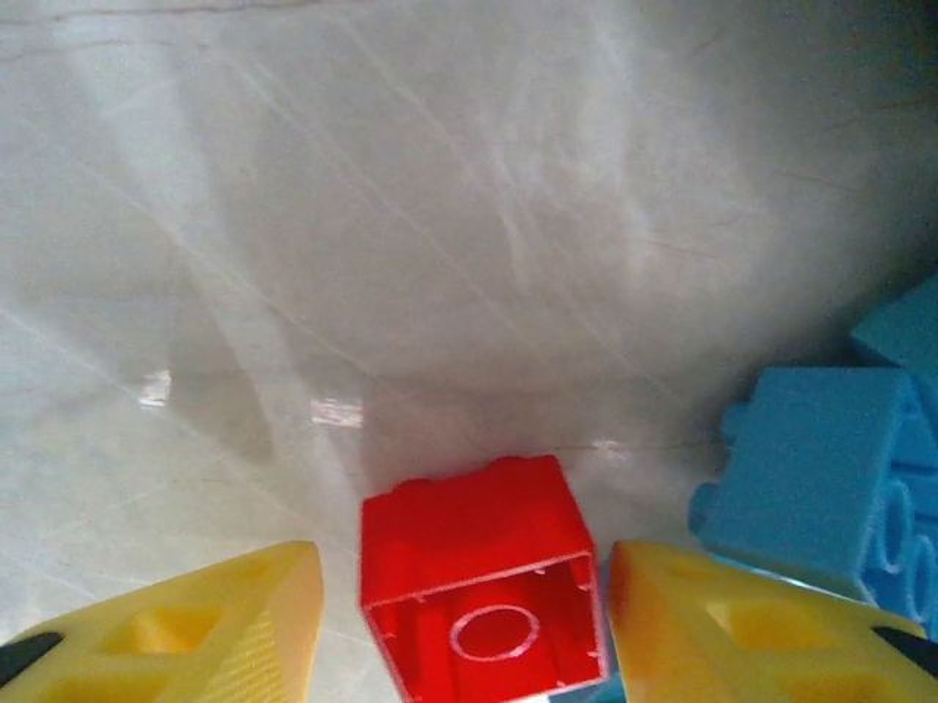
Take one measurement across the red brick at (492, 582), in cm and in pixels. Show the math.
Physical span ~ 3.1 cm
Endpoints: (361, 606), (595, 565)
Span in pixels = sqrt((595 - 361)**2 + (606 - 565)**2) = 238 px
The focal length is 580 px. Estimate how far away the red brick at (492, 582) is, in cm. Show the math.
Distance from the camera = focal length * physical span / span in pixels = 580 * 3.1 / 238 = 7.6 cm
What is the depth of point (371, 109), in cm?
6.7
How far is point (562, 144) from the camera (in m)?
0.073
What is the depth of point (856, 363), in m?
0.096
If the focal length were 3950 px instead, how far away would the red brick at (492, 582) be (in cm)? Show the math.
Distance from the camera = focal length * physical span / span in pixels = 3950 * 3.1 / 238 = 51.4 cm
